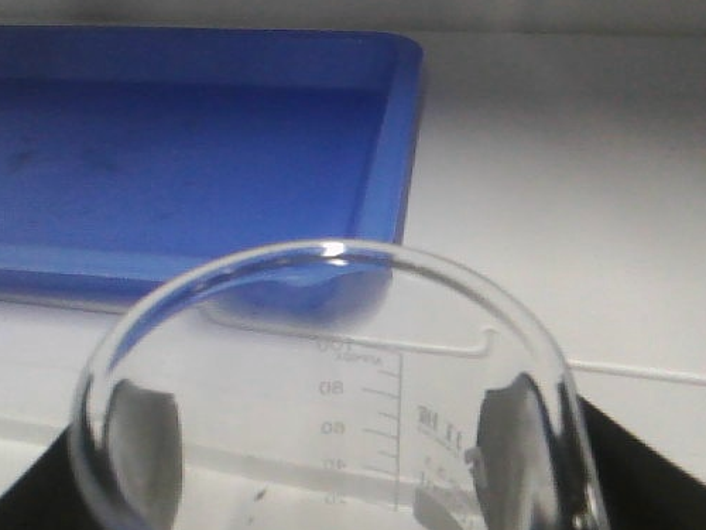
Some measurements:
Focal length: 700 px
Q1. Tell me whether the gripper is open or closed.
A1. The gripper is partly open, with its fingers apart on either side of the clear container.

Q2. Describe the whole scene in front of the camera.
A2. A clear, round-rimmed container with printed measurement markings is in the foreground, with dark gripper fingers on either side of it. Behind it is a plain white surface, with a blue tray-like object at the upper left.

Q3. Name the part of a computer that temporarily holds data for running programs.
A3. RAM

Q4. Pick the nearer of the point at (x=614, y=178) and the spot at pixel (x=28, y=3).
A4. the point at (x=614, y=178)

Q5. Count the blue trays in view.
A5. One

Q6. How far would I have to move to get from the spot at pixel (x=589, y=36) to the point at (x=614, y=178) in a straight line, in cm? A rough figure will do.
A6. ~22 centimeters

